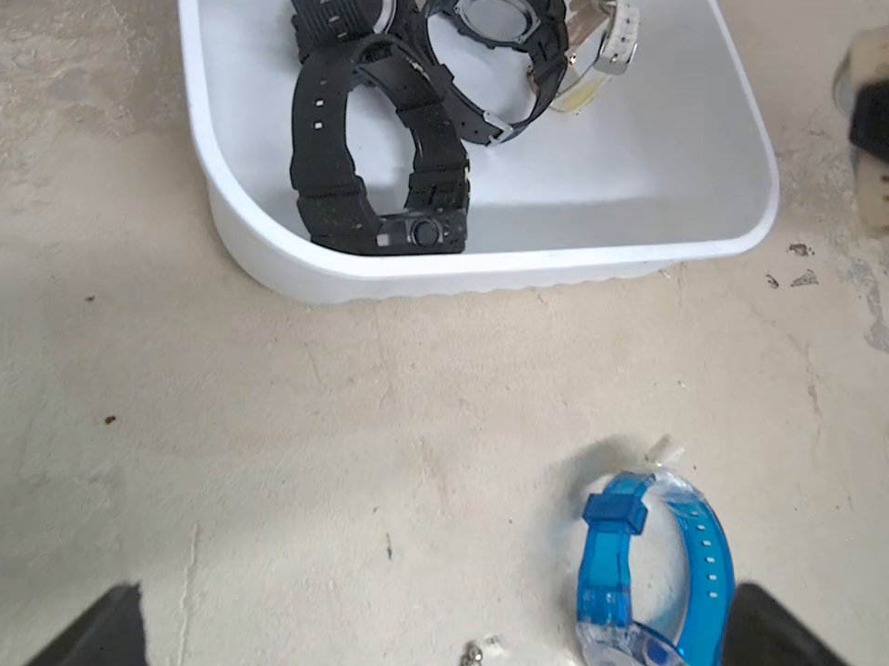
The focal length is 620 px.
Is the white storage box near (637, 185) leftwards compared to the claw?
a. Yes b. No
b. No

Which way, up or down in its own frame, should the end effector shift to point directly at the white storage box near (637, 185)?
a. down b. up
a. down

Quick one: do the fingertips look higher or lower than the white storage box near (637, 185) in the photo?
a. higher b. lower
b. lower

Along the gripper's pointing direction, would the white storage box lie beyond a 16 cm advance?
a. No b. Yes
b. Yes

